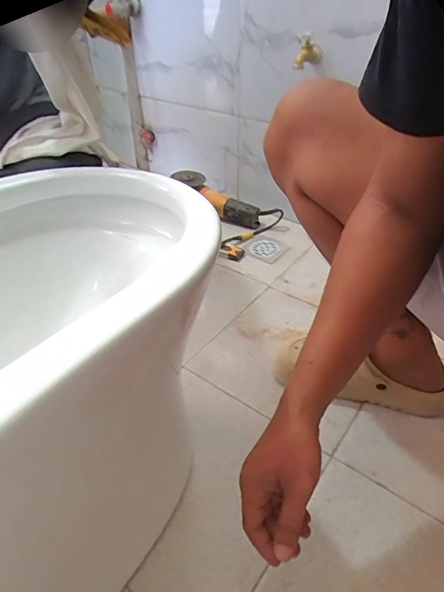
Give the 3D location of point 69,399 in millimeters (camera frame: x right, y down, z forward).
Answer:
(-97, 65, 257)

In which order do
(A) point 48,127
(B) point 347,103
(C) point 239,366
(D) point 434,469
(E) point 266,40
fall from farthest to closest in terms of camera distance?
(E) point 266,40 > (C) point 239,366 > (A) point 48,127 > (D) point 434,469 > (B) point 347,103

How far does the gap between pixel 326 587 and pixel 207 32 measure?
1438mm

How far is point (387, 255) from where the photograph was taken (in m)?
0.403

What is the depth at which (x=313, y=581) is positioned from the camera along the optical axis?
485 mm

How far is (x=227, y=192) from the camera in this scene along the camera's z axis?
4.005ft

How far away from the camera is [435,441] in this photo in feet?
2.057

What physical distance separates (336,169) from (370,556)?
47.4cm

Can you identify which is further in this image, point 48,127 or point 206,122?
point 206,122

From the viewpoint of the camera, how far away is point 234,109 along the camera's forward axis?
101.7cm

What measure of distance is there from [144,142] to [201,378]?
83.3cm

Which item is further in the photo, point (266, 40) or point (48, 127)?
point (266, 40)

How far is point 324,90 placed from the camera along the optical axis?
481mm

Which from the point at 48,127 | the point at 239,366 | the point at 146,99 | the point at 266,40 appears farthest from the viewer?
the point at 146,99

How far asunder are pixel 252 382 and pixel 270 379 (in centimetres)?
3.3

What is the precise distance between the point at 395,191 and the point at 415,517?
43.0 centimetres

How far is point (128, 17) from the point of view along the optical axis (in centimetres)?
91.7

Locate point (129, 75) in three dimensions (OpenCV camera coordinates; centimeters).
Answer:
(-24.5, -58.6, 108.1)

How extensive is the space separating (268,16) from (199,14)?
52.7 centimetres

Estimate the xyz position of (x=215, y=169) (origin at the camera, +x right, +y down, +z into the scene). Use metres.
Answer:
(-0.020, -0.362, 1.166)

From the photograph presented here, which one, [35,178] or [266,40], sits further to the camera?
[266,40]

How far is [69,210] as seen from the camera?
504mm

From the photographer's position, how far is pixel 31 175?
0.490 metres
